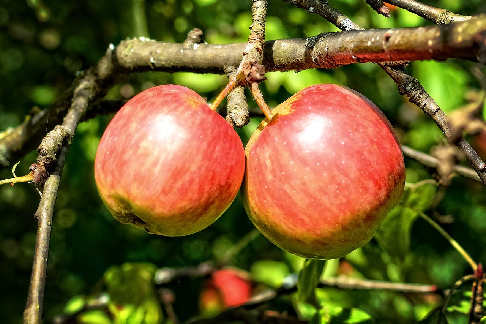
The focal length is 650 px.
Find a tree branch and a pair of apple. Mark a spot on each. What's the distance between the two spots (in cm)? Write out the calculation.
Tree branch: at (435, 162), depth ≈ 38.8 cm
Pair of apple: at (274, 171), depth ≈ 28.6 cm
Difference across the image ≈ 10.1 cm
Depth difference = 38.8 − 28.6 = 10.2 cm
Distance = √(difference across the image² + depth difference²) = √(10.1² + 10.2²) = 14.4 cm
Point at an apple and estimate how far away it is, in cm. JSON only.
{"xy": [322, 171], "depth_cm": 27.9}
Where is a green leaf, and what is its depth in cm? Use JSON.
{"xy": [404, 218], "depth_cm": 37.7}
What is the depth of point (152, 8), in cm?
45.1
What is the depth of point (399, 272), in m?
0.441
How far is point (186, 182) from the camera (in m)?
0.278
